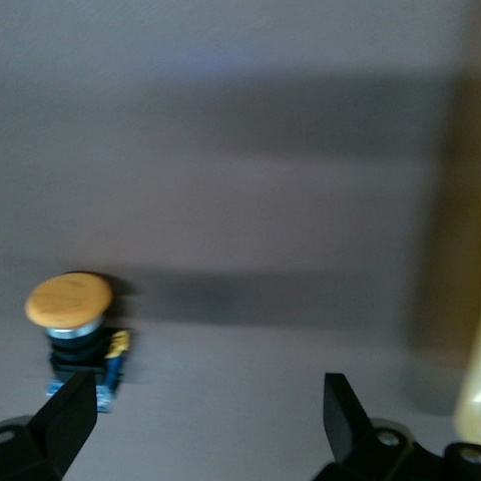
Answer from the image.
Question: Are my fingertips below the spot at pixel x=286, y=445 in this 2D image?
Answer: no

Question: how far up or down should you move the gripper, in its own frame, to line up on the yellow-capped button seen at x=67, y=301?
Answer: 1.1 in up

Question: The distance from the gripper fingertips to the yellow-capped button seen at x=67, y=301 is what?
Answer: 3.2 in

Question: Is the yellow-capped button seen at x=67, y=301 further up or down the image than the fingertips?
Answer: up

